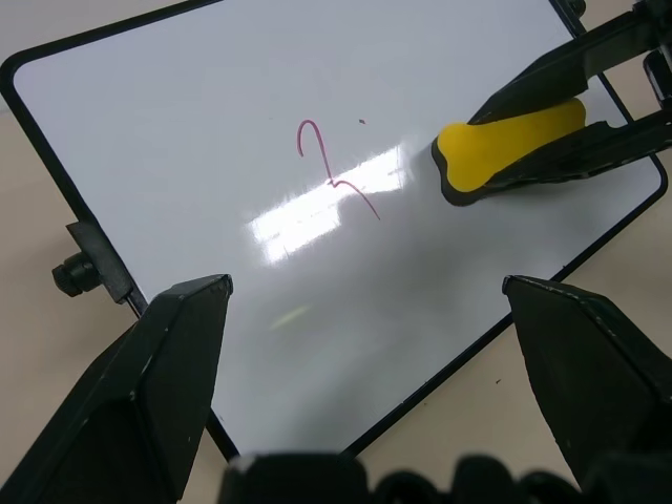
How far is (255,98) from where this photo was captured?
6.80 inches

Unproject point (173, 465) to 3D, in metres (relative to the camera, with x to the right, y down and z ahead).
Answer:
(-0.027, 0.035, 0.068)

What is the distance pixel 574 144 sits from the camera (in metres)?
0.154

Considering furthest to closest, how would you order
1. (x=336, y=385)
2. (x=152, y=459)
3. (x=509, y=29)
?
(x=509, y=29)
(x=336, y=385)
(x=152, y=459)

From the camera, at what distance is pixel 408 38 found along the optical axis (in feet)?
0.668

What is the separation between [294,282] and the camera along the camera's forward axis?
0.538 feet

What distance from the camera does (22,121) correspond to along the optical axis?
14.5 cm

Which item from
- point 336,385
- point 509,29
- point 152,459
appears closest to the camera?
point 152,459

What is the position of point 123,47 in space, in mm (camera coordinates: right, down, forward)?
(-83, -81, 161)

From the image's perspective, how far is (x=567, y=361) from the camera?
0.255ft

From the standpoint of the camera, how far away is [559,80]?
15.9 centimetres

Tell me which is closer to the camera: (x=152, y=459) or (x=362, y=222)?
(x=152, y=459)

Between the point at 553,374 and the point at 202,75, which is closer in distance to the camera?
the point at 553,374

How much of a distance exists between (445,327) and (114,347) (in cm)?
14.2

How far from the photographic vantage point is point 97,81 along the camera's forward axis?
15.5cm

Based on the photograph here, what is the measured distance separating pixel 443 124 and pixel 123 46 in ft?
0.468

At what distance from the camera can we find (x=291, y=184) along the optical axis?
171 mm

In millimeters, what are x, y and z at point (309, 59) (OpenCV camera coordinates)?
(-12, -87, 184)

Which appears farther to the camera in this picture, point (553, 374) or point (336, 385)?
point (336, 385)

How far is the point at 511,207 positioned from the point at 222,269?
0.463ft

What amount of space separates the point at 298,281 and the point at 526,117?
12.0 centimetres

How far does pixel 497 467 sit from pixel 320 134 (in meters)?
0.150

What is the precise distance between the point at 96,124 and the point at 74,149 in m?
0.012
